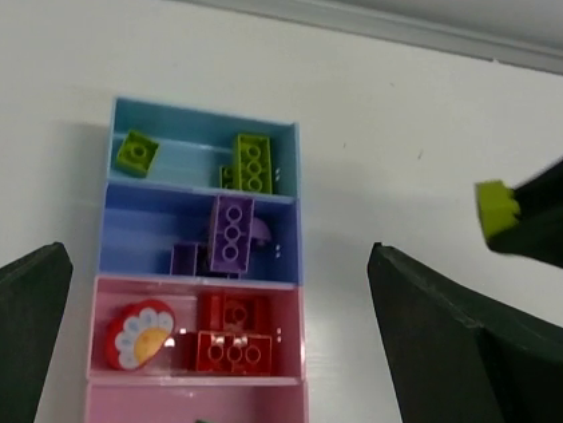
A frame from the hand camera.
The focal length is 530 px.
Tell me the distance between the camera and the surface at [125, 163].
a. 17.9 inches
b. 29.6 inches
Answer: a.
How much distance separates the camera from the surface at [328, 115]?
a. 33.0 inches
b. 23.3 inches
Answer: b.
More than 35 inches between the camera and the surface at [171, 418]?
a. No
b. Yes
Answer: a.
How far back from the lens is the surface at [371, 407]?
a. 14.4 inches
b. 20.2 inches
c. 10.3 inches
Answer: b.
